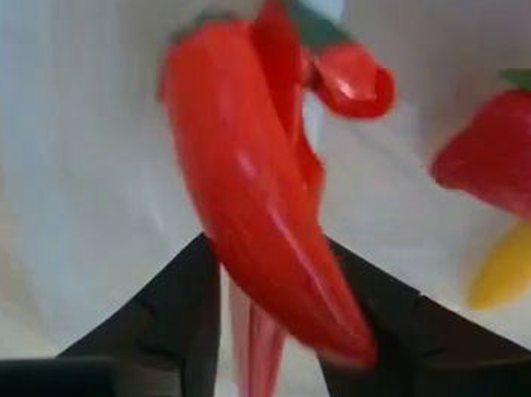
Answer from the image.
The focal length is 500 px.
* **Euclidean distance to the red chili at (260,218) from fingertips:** 1.4 in
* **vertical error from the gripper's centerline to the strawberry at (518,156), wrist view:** 0.8 in up
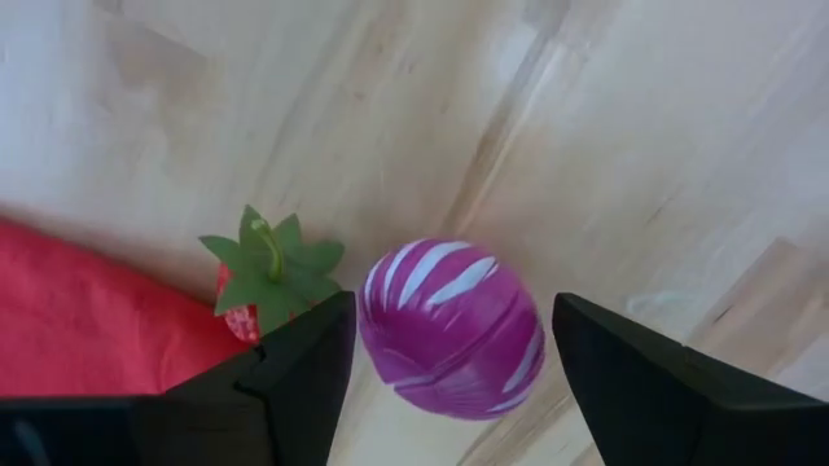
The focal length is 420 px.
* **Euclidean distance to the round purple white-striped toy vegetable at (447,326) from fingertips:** 0.2 in
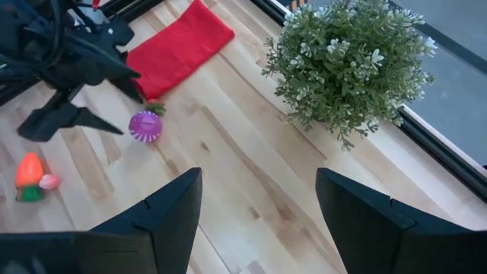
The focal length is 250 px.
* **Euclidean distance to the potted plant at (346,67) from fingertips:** 8.3 in
